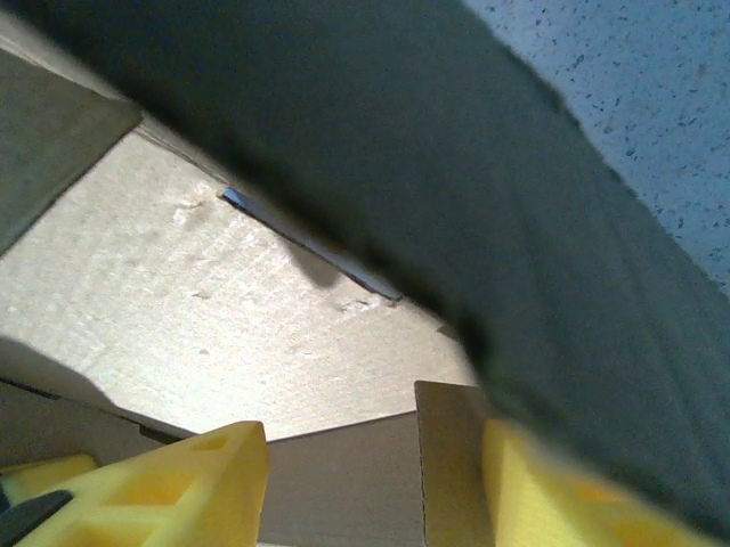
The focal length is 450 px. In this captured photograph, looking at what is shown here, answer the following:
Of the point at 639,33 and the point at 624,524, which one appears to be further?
the point at 639,33

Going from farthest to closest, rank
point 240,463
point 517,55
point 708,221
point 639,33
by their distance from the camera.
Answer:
point 517,55, point 639,33, point 708,221, point 240,463

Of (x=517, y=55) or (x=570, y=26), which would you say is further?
(x=517, y=55)

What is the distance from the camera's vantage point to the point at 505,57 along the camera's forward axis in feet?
0.898

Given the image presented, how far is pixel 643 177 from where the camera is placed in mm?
219

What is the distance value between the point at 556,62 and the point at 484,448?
239 mm

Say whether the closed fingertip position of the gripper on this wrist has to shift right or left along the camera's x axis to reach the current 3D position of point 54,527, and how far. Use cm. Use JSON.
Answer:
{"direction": "left", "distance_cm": 4.1}

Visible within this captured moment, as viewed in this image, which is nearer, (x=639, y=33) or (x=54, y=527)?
(x=54, y=527)

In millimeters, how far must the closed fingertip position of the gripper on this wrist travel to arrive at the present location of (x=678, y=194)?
200

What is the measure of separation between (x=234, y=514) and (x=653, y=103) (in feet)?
0.821

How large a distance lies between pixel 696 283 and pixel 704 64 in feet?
0.330

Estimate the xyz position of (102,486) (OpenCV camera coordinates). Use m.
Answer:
(-0.039, 0.031, 0.066)

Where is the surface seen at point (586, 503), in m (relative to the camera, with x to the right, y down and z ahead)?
(0.031, 0.031, 0.062)

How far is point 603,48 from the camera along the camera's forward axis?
23.3 centimetres

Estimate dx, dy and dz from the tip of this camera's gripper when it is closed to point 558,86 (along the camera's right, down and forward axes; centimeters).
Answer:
(10.7, -14.3, 15.7)

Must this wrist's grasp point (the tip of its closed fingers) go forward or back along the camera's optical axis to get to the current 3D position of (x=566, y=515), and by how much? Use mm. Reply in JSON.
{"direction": "back", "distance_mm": 36}

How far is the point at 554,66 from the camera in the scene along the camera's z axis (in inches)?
9.91

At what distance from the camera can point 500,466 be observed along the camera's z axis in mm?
81

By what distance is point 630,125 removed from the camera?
8.80 inches

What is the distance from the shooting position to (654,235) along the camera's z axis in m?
0.212

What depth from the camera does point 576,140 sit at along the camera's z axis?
24.0 cm

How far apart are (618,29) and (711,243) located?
12.0cm

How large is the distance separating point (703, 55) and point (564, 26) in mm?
74

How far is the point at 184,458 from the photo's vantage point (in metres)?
0.074

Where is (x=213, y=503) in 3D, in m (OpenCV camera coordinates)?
(-0.022, 0.033, 0.065)

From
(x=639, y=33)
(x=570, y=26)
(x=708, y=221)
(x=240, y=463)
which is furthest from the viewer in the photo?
(x=570, y=26)

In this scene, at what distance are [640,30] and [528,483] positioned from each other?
24.6 cm
